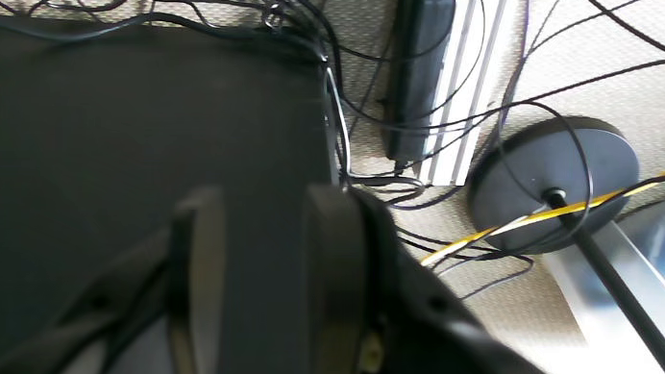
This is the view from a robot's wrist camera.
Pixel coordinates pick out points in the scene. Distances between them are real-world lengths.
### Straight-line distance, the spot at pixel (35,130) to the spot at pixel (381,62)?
38.7 centimetres

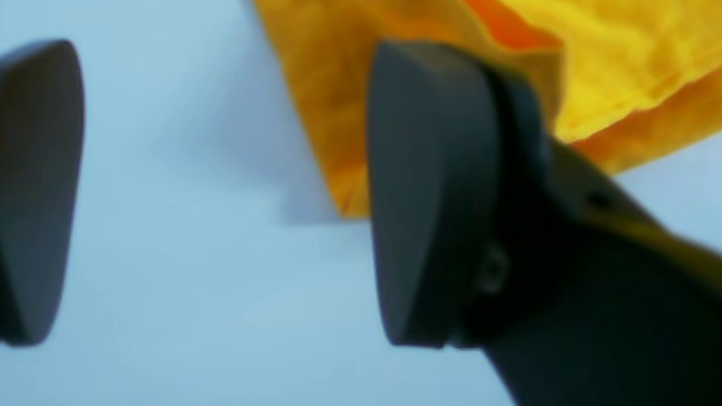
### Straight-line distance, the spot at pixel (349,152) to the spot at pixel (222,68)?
5.0 centimetres

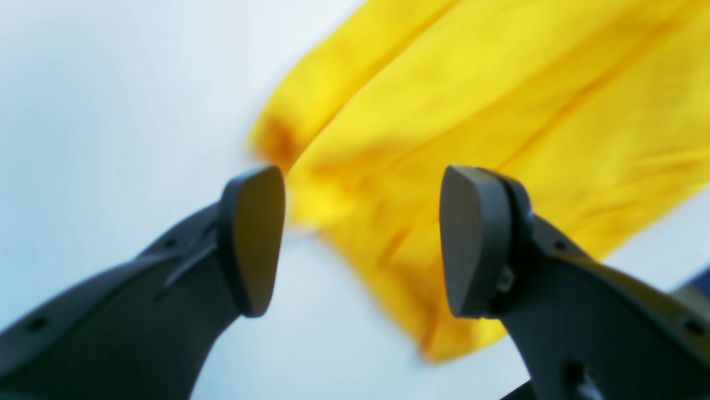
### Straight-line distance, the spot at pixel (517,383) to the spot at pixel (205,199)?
24.9 centimetres

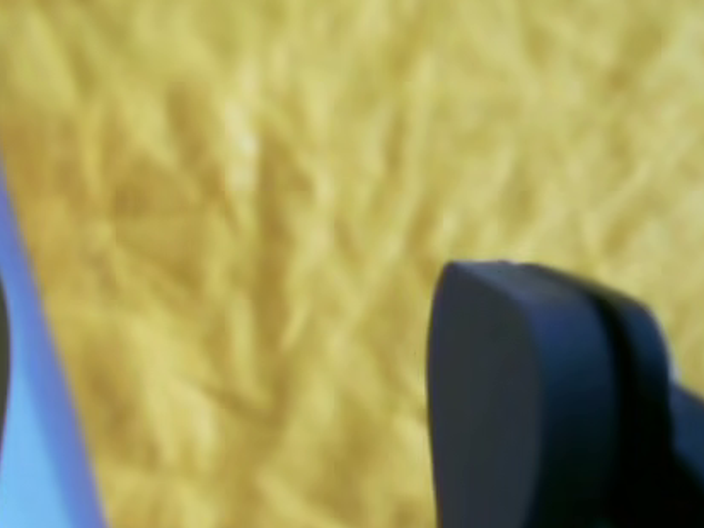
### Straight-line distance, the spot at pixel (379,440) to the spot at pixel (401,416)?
0.8 centimetres

